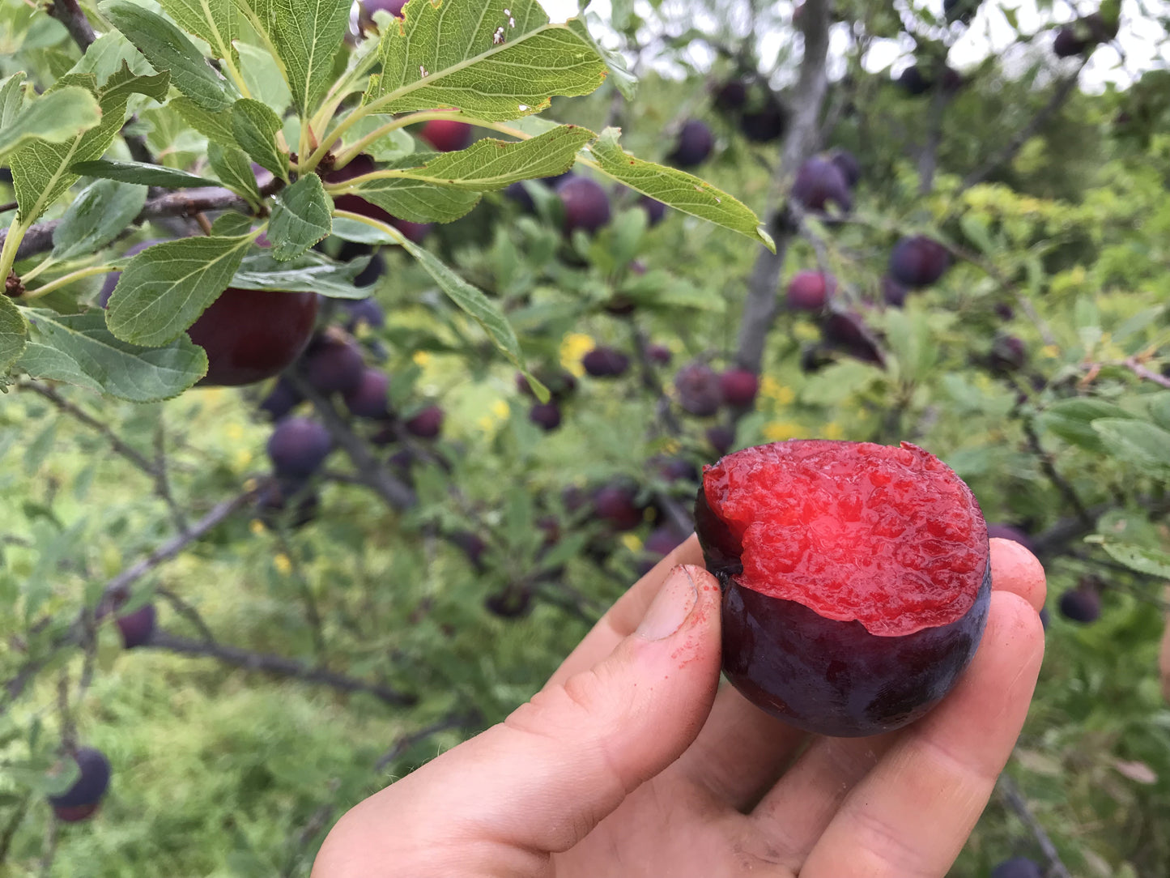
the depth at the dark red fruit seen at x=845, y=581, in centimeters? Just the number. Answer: 12.8
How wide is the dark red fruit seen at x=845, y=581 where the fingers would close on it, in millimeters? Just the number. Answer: 44
